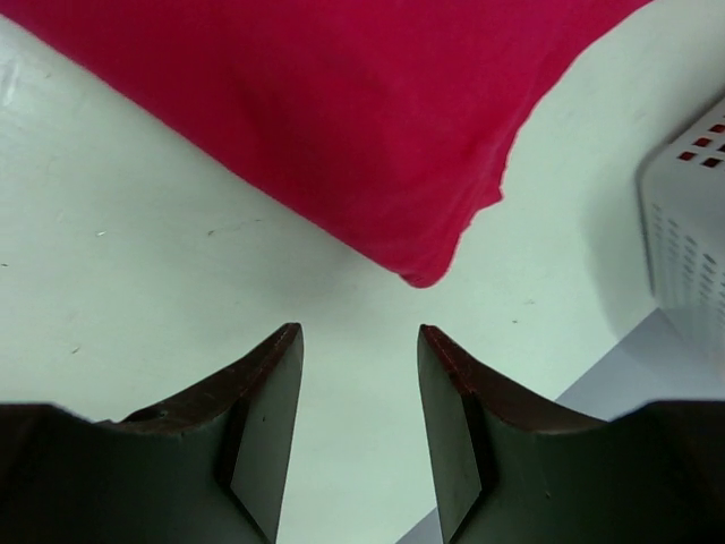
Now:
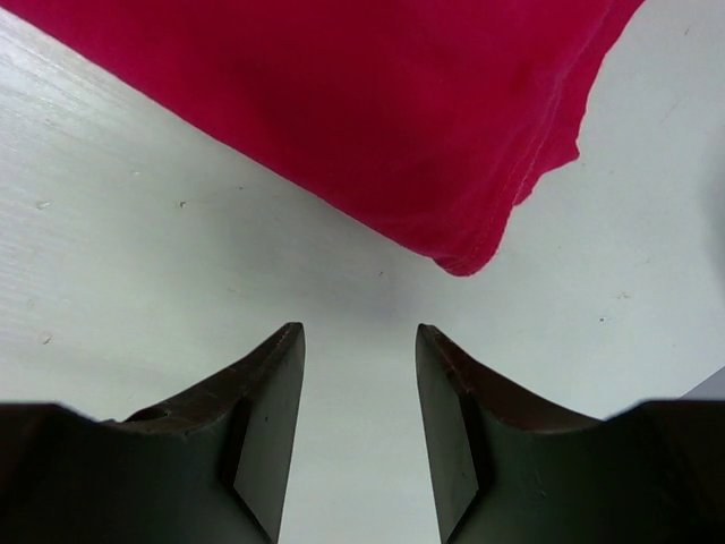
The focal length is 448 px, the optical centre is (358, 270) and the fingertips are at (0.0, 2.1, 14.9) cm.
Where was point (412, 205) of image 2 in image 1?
[392, 235]
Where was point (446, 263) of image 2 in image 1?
[412, 278]
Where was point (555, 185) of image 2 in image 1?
[485, 218]
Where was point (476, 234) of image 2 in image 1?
[435, 256]
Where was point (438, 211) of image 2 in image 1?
[410, 240]
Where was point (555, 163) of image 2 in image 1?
[486, 204]
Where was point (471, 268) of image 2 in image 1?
[430, 281]
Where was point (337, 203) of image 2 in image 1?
[334, 233]
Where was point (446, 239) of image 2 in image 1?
[414, 260]
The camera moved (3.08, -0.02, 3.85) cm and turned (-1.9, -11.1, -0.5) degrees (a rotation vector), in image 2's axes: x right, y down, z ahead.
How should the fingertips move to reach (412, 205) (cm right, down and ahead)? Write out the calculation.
In image 1: (392, 235)
Lens distortion: small
Corrected for the turn = (392, 235) rotated by (1.9, 11.1, 0.5) degrees = (482, 219)
Shift in x = 482 − 412 = 70 px
Pixels from centre = 482 − 358 = 124 px
Depth = (focal length × move right − pixels from centre × move ahead) / shift = (448 × 3.08 − 124 × 3.85) / 70 = (1379.84 − 477.4) / 70 = 902.44 / 70 = 12.9 cm
Right of the camera = (x − centre x) × depth / focal length = (412 − 358) × 12.9 / 448 = 1.6 cm
Down from the camera = (y − centre y) × depth / focal length = (205 − 270) × 12.9 / 448 = -1.9 cm
From the fingertips = (right, down, depth) − fingertips = (1.6, -1.9, 12.9) − (0.0, 2.1, 14.9) = (1.6, -4.0, -2.0) cm
Between the fingers? no
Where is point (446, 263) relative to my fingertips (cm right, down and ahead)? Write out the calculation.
In image 1: (412, 278)
Lens distortion: small
Corrected for the turn = (412, 278) rotated by (1.9, 11.1, 0.5) degrees = (503, 264)
Shift in x = 503 − 446 = 57 px
Pixels from centre = 503 − 358 = 145 px
Depth = (focal length × move right − pixels from centre × move ahead) / shift = (448 × 3.08 − 145 × 3.85) / 57 = (1379.84 − 558.25) / 57 = 821.59 / 57 = 14.4 cm
Right of the camera = (x − centre x) × depth / focal length = (446 − 358) × 14.4 / 448 = 2.8 cm
Down from the camera = (y − centre y) × depth / focal length = (263 − 270) × 14.4 / 448 = -0.2 cm
From the fingertips = (right, down, depth) − fingertips = (2.8, -0.2, 14.4) − (0.0, 2.1, 14.9) = (2.8, -2.3, -0.5) cm
Between the fingers? no
